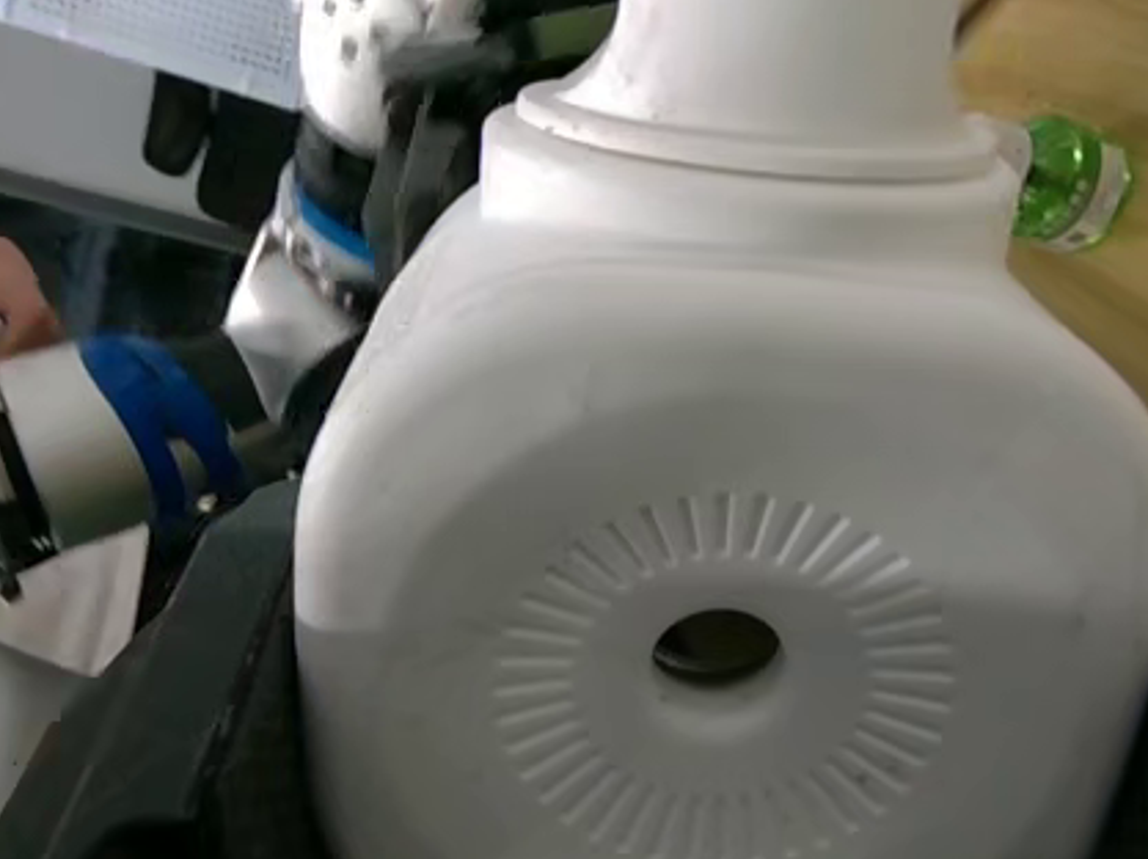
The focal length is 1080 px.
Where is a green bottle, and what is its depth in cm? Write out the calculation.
Position in the image: (1075, 191)
Endpoints: (1068, 248), (1082, 125)
Size in the image = √((1082 - 1068)² + (248 - 125)²) = 124 px
Actual size ≈ 4.4 cm
Distance = focal length × actual size / size in the image = 1080 × 4.4 / 124 = 38.3 cm
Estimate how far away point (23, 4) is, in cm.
122.6
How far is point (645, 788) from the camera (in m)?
0.074
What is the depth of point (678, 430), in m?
0.063
